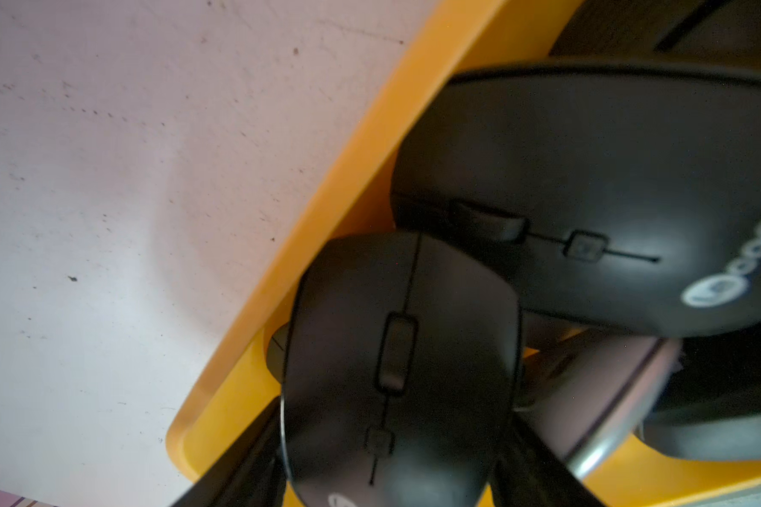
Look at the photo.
side-to-side offset of the broad black plastic mouse at (402,356) from fingertips Right by 0.4cm
In the gripper frame, how far must I translate up or down so I'm aligned with the broad black plastic mouse at (402,356)? Up by 3.6cm
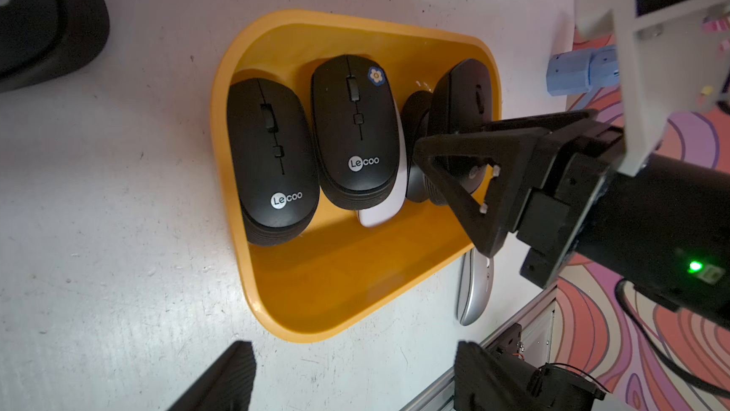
side-to-side offset of the flower sticker from fingertips Right by 1.5cm
In the gripper frame, how far must I translate up or down so I'm aligned with the flower sticker? Up by 7.3cm
